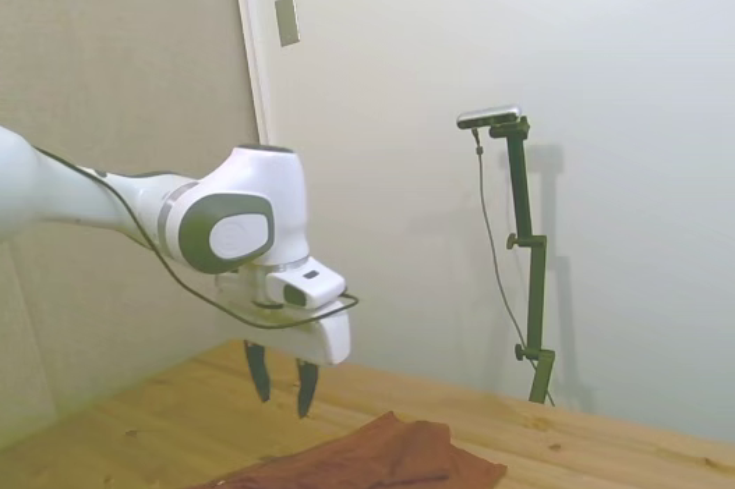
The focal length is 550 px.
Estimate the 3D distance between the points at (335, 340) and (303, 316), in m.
0.05
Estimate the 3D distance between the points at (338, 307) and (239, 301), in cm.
14.9
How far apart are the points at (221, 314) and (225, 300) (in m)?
0.03
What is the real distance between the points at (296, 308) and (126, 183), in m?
0.24
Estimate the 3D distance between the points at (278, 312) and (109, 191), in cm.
23.9
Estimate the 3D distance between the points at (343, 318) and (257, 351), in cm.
15.4
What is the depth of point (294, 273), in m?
0.64
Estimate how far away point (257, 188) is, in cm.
58.6
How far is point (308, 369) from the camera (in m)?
0.69
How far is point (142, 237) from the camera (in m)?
0.63
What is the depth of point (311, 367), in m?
0.69
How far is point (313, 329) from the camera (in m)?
0.65
